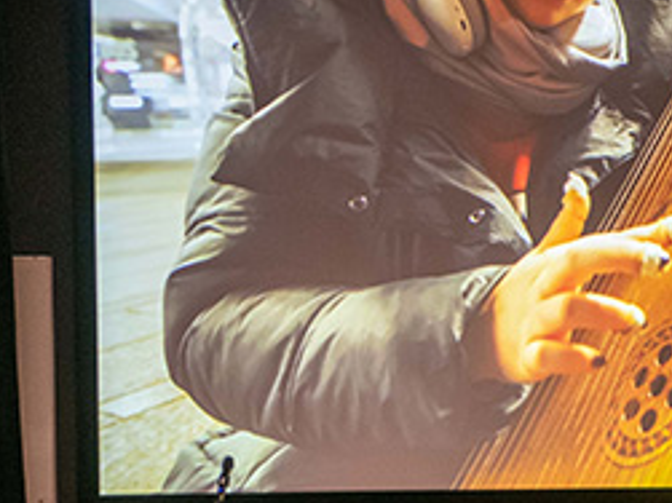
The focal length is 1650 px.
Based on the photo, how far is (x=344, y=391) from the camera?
741 centimetres

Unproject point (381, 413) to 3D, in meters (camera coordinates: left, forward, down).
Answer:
(-0.20, 7.40, 0.73)

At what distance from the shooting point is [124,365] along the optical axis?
7.55 m

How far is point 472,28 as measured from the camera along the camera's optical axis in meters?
7.39

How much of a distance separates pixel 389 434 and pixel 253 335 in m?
0.75

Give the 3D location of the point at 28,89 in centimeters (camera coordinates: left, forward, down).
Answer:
(136, 764, -72)

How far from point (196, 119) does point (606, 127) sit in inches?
71.8

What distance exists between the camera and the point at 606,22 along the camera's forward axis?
291 inches

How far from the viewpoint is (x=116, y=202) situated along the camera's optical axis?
7517 millimetres

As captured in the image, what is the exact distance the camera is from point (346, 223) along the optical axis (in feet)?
24.1

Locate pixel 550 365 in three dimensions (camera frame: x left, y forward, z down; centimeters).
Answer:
(-96, 735, 51)

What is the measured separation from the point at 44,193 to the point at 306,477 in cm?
174

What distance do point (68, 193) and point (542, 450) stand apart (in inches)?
95.8

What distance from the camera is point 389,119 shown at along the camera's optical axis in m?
7.36

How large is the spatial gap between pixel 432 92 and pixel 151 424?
6.40 feet

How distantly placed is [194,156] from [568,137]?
1.67 m

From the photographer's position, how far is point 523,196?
24.1ft

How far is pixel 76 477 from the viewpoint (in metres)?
7.66
